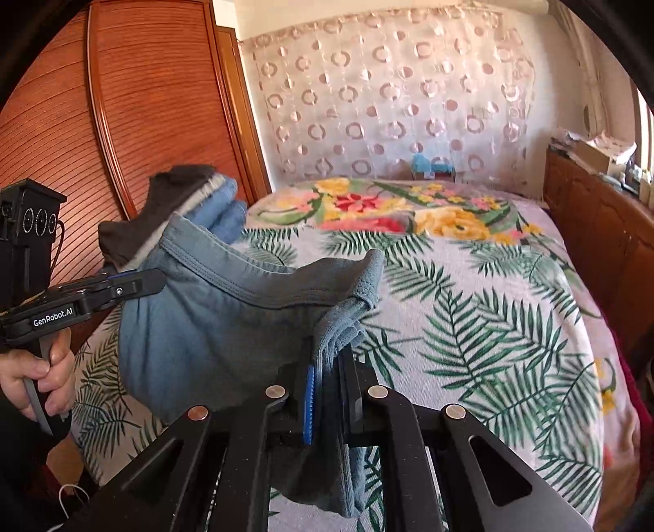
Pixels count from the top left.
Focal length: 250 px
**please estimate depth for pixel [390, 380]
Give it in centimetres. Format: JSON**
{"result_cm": 18.8}

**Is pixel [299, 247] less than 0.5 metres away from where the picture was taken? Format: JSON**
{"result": true}

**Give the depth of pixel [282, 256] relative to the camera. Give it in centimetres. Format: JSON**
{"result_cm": 36.2}

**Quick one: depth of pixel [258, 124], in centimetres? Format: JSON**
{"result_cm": 191.9}

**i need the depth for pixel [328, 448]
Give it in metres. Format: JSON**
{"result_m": 0.089}

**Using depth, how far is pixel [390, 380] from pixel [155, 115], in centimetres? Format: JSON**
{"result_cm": 113.9}

